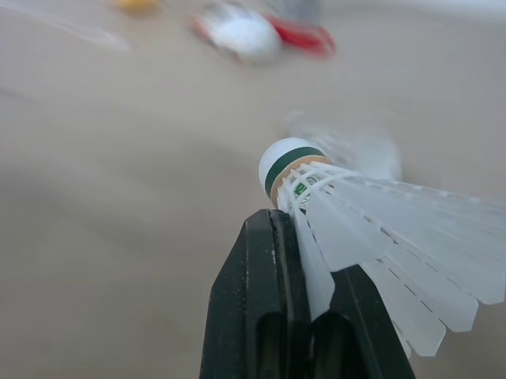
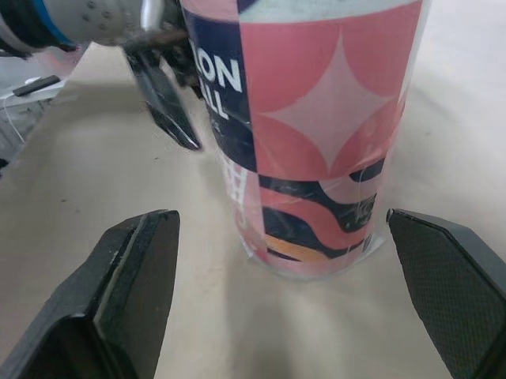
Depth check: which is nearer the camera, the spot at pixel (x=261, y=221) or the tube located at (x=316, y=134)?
The tube located at (x=316, y=134)
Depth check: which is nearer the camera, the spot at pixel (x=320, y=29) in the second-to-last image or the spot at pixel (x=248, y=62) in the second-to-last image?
The spot at pixel (x=248, y=62) in the second-to-last image
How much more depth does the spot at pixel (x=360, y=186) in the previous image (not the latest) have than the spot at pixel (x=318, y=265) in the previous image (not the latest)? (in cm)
2.0 cm
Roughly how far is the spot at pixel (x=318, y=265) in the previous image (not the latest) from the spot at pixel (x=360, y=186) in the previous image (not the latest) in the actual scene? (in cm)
3.1 cm
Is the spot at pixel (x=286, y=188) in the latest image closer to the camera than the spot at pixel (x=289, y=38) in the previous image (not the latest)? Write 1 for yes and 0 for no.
1
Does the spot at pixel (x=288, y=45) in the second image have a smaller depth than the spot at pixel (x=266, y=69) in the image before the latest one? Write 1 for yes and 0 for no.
1
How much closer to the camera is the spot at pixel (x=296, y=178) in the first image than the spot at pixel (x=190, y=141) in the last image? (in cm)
5.1 cm
